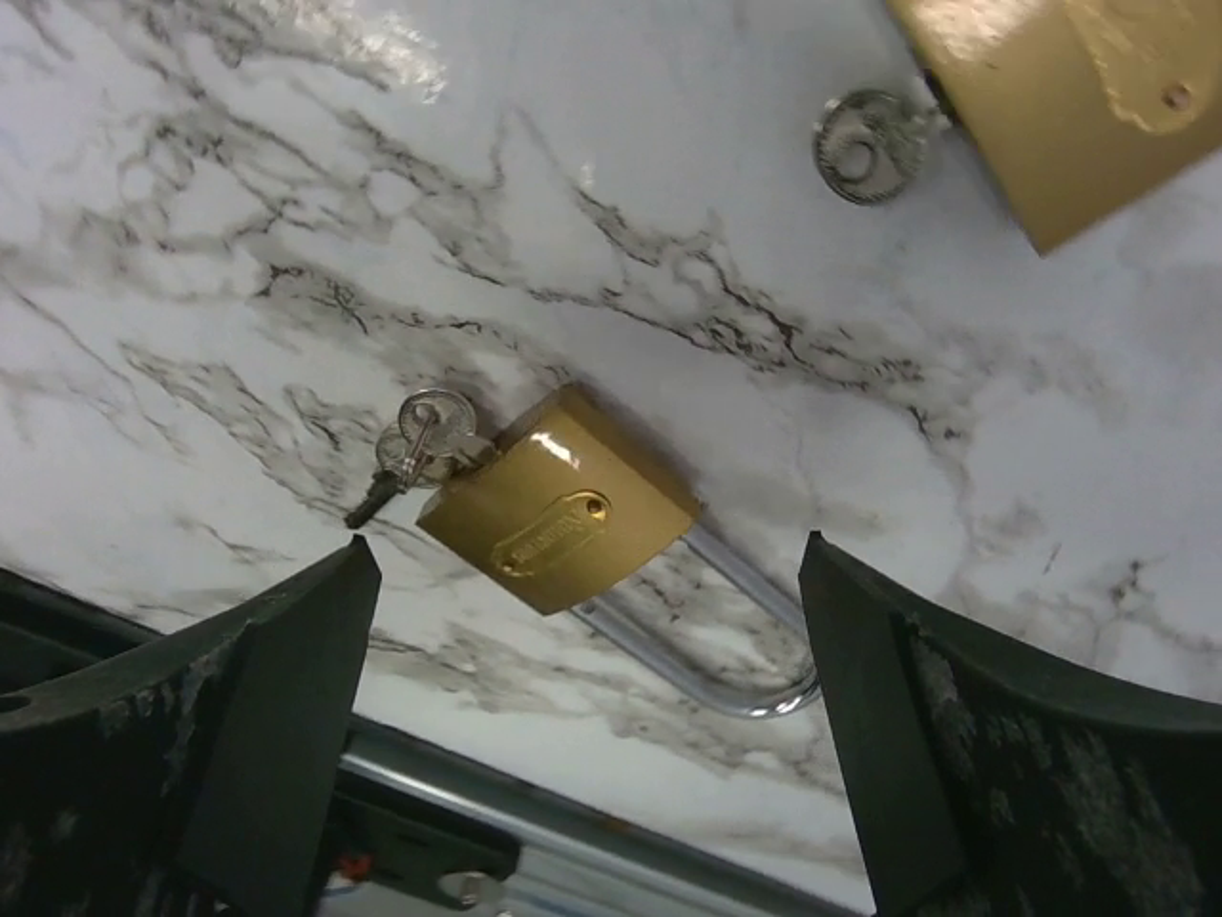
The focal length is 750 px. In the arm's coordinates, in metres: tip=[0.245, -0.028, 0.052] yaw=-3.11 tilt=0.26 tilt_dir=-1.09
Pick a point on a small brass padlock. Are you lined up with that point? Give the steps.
Small brass padlock: at (575, 505)
Going straight down, the gripper lands at: (603, 476)
Offset right in the picture ≈ -0.006 m
Offset up in the picture ≈ -0.008 m
Picture right, in the arm's axes = (cos(yaw), sin(yaw)) = (cos(-3.11), sin(-3.11)) = (-1.000, -0.032)
Picture up, in the arm's axes = (-sin(yaw), cos(yaw)) = (0.032, -1.000)
Move = offset right · picture right + offset up · picture up = -0.006 · (-1.000, -0.032) + (-0.008) · (0.032, -1.000) = (0.006, 0.008) m
New position = tip + move = (0.245, -0.028) + (0.006, 0.008) = (0.251, -0.020) m
Length of the move = √(0.006² + 0.008²) = 0.010 m
Lined up (within 0.02 m)? 0.010 < 0.02, so yes
